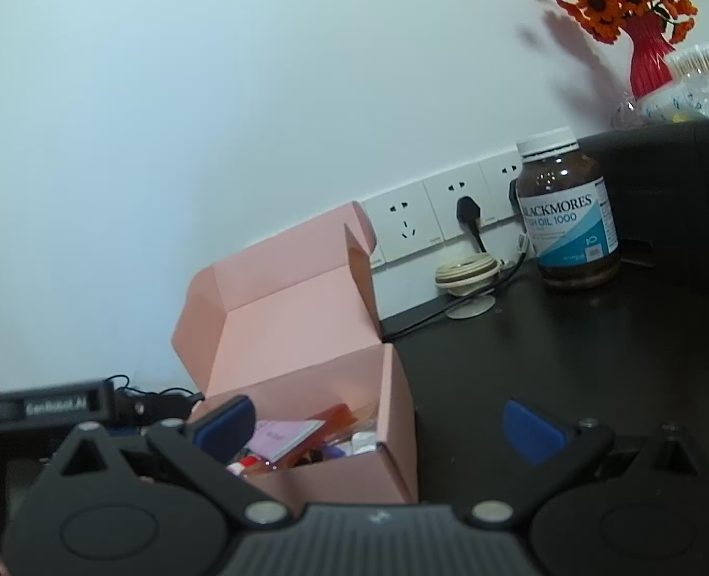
how far away is the black case at (685, 205) from the camera in this shot
I need it in cm. Number only. Answer: 25.3
I'd like to know which is nearer the camera: the spot at pixel (457, 438) or the wall sockets at (452, 215). Answer: spot at pixel (457, 438)
Looking at this photo, what's the depth of the spot at pixel (274, 5)? I need it in cm. Number only. Answer: 45.1
does the spot at pixel (488, 58) sit further than 100 centimeters away from the lens
Return a boolean. Answer: False
How far apart, point to point, are the black case at (685, 205) and the spot at pixel (235, 91)? I need it in cm. Number only. Answer: 56.2
Give the depth of the spot at pixel (532, 102) relative to the camera. I need it in cm. Number only. Answer: 48.3
